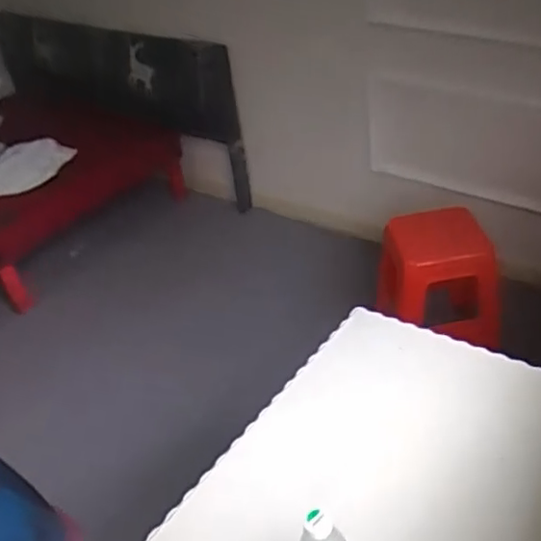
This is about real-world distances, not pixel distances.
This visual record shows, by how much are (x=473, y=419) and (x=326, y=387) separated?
0.928ft

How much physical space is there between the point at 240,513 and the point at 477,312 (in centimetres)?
106.5

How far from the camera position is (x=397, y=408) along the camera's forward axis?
3.619ft

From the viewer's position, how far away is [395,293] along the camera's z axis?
1.808 m

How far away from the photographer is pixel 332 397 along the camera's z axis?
1.138 meters

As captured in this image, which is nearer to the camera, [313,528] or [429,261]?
[313,528]

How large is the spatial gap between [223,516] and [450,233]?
1.122 m

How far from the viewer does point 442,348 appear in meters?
1.163

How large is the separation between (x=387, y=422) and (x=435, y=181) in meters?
1.711

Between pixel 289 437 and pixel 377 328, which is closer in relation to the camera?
pixel 289 437

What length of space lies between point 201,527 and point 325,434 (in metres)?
0.264

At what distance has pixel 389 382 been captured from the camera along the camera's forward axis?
1139mm

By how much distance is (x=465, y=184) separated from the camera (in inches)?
99.92

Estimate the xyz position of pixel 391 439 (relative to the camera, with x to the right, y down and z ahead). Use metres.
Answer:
(0.226, 0.313, 1.069)

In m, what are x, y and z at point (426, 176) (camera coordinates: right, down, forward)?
(0.699, -0.409, 2.612)

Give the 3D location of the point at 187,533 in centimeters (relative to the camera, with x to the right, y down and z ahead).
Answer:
(-13.1, 43.1, 97.7)

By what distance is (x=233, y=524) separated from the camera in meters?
0.993

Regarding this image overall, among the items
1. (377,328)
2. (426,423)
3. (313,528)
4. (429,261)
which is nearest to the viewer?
(313,528)

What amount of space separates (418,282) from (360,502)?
88.3 cm

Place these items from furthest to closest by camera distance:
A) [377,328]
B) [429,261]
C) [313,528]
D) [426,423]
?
[429,261] → [377,328] → [426,423] → [313,528]

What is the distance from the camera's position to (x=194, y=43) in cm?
275.3

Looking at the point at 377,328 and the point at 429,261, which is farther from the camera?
the point at 429,261

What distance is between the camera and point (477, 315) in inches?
69.67
